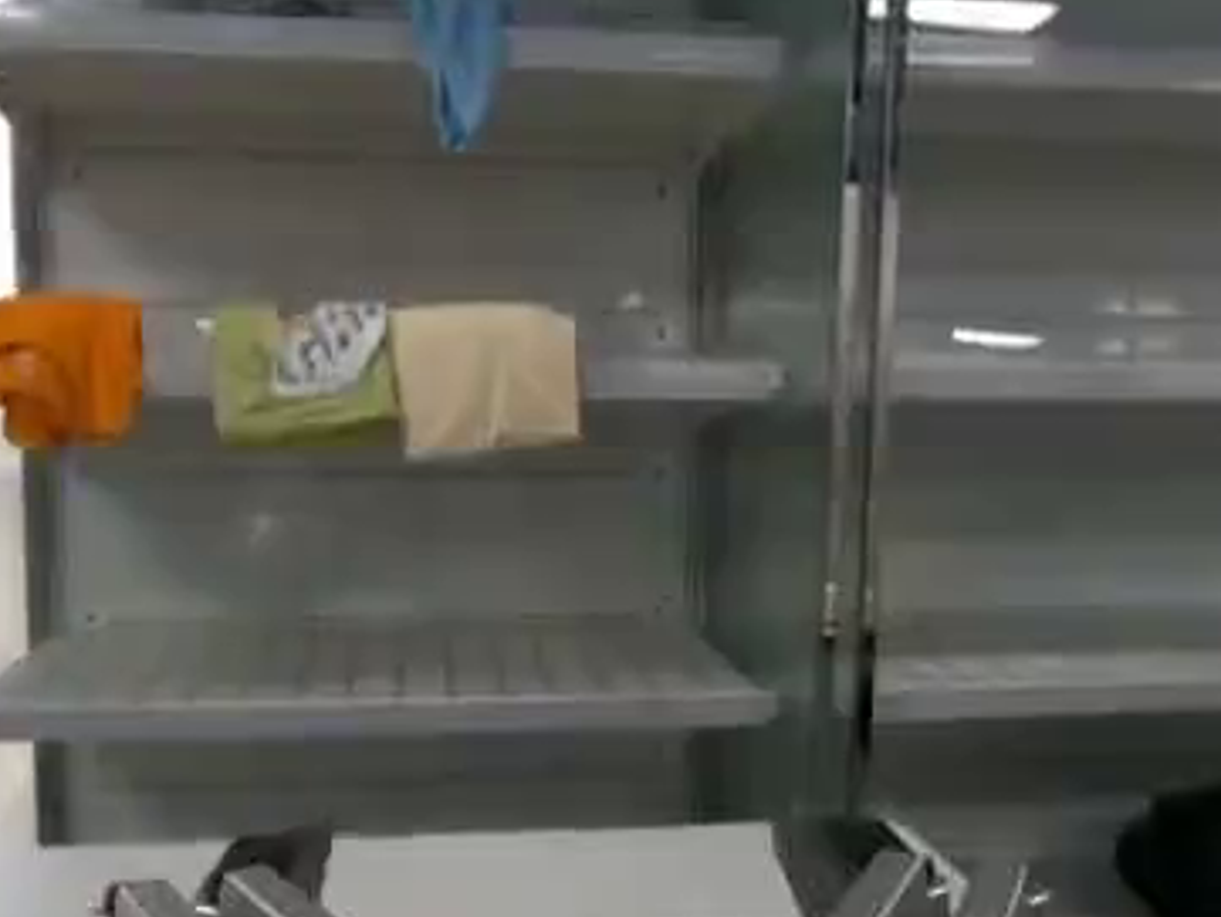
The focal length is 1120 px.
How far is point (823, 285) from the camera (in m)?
1.146
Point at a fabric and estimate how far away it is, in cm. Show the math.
Position in the image: (42, 346)
Opposite edges: (49, 296), (49, 444)
Apparent span = 444 - 296 = 148 px
True span ≈ 15.1 cm
Distance = focal length · true span / apparent span = 1120 · 15.1 / 148 = 114.3 cm
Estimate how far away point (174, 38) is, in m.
1.160
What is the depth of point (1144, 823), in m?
1.559
